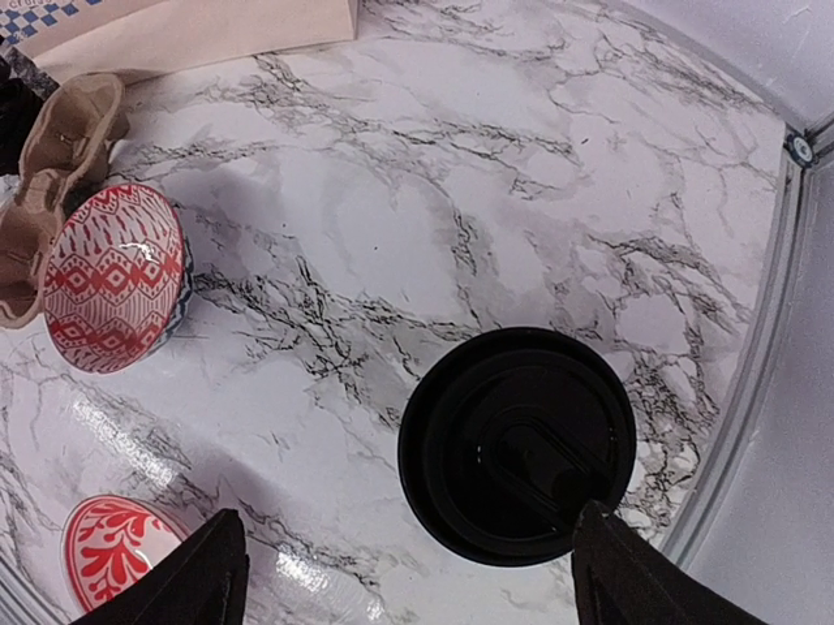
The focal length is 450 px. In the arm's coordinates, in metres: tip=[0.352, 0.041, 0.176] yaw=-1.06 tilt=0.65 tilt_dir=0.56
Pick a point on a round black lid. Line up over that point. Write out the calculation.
Round black lid: at (516, 435)
Going straight down, the gripper lands at: (415, 489)
Error right in the image ≈ 0.034 m
Error up in the image ≈ 0.019 m
Image right, in the arm's axes = (cos(yaw), sin(yaw)) = (cos(-1.06), sin(-1.06)) = (0.489, -0.872)
Image up, in the arm's axes = (-sin(yaw), cos(yaw)) = (0.872, 0.489)
Move = error right × image right + error up × image up = 0.034 × (0.489, -0.872) + 0.019 × (0.872, 0.489) = (0.033, -0.020) m
Target = tip + move = (0.352, 0.041) + (0.033, -0.020) = (0.385, 0.021) m
Distance to move = √(0.033² + (-0.020)²) = 0.039 m
Already lined up (within 0.02 m)? 0.039 ≥ 0.02, so no
